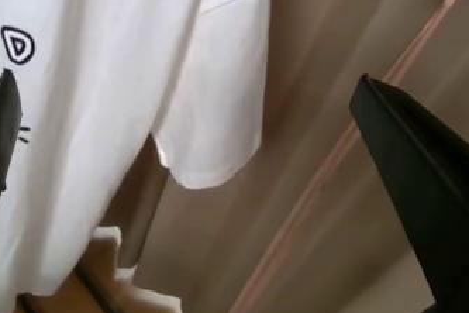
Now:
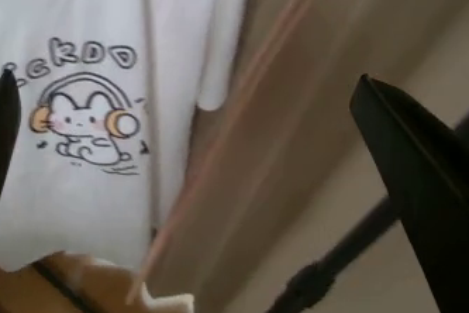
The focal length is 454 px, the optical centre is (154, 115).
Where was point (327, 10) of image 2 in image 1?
[441, 73]
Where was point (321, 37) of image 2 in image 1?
[431, 100]
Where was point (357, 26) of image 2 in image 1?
out of view
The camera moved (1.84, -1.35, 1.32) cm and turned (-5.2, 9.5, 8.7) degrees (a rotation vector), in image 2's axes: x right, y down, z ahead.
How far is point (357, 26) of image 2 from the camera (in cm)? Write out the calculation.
In image 1: out of view, so can't triangulate
Depth by eye ≈ 49.1 cm
